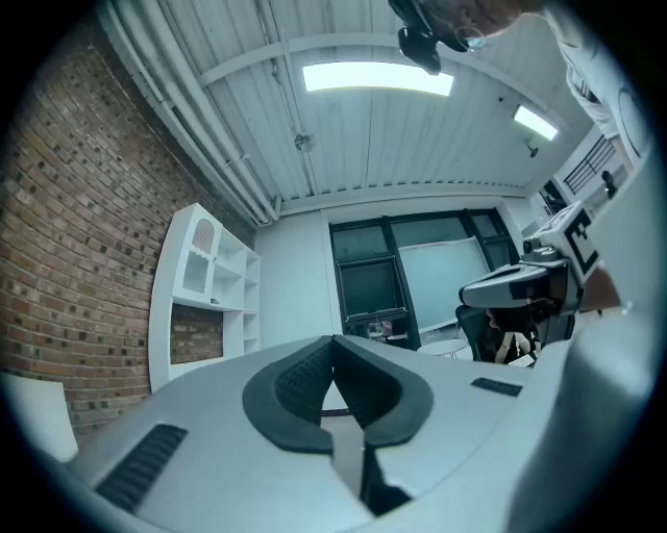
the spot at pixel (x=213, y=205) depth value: 1.35 m
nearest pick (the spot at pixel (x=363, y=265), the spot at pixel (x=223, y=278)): The spot at pixel (x=223, y=278)
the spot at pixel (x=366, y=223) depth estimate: 2.53 m
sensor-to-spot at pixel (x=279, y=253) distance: 2.06 m
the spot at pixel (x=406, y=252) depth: 2.28 m
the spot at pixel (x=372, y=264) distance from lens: 2.27 m
